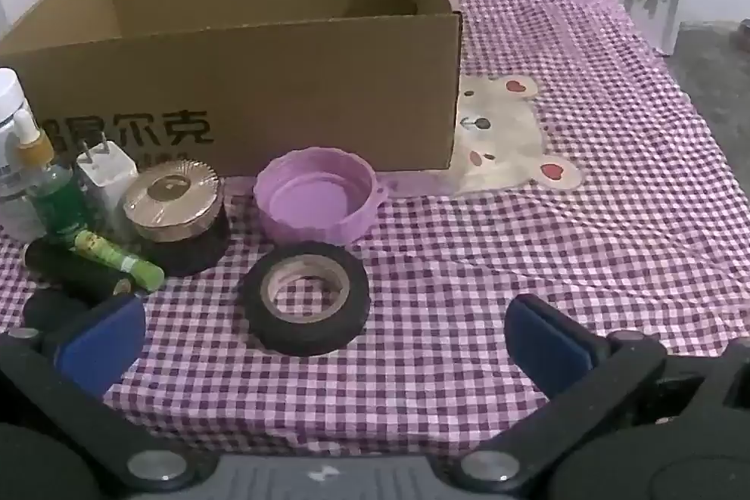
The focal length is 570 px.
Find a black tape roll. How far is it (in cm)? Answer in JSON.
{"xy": [317, 333], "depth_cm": 28.6}
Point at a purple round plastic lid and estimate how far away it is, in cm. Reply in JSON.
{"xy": [313, 194], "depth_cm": 37.9}
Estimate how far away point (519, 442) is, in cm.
6.0
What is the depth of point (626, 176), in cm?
36.8
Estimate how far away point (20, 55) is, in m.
0.35
